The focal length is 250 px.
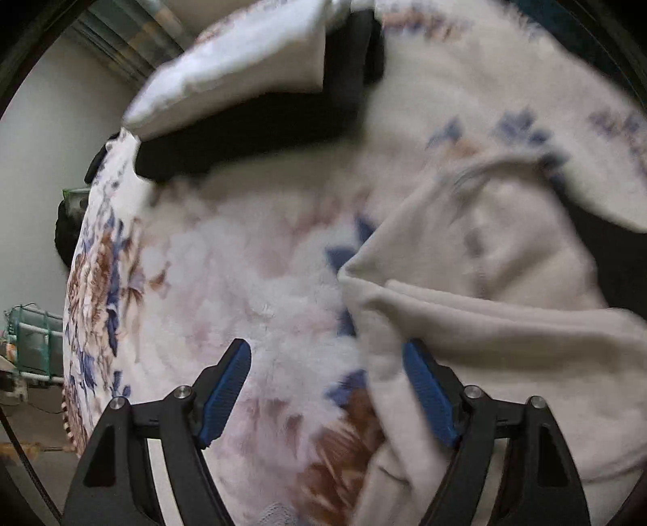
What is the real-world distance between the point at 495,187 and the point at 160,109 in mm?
273

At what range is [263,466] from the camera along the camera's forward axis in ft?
0.394

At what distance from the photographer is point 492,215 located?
4.60 inches

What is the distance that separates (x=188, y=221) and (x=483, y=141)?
25.2 centimetres

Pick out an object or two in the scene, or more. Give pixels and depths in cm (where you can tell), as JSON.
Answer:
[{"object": "floral blanket", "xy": [242, 263], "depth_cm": 16.5}, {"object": "cream fleece garment", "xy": [485, 323]}]

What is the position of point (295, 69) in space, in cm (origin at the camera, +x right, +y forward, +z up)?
(-2.3, 12.0, 13.3)

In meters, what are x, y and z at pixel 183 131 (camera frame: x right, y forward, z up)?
(-0.139, 0.175, 0.134)

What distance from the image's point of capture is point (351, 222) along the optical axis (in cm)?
15.1

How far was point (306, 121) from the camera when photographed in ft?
0.524

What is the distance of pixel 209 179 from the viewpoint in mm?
203

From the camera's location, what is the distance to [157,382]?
0.530ft

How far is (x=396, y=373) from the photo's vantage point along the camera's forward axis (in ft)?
0.375

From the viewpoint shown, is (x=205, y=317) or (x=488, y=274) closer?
(x=488, y=274)

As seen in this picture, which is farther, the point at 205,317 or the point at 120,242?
the point at 120,242

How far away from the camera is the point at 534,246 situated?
101 mm

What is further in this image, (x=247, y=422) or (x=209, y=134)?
(x=209, y=134)

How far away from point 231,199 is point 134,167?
16.5cm

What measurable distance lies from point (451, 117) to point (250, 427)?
10.47 inches
